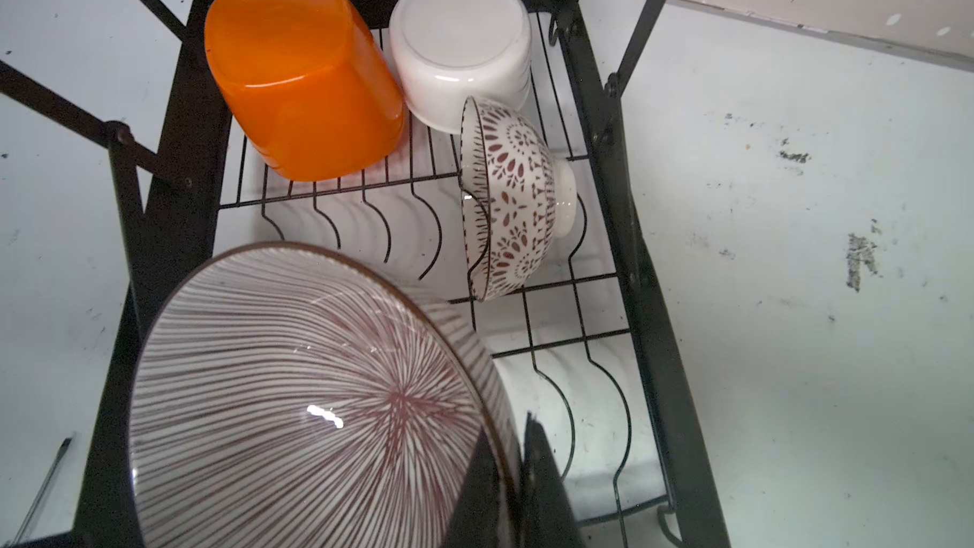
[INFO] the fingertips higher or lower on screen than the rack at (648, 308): Lower
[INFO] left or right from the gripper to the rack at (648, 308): Right
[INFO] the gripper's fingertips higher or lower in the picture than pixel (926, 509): Higher
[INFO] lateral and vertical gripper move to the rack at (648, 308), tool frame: Right 8.4 cm; down 4.6 cm
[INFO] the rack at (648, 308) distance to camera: 21.5 cm
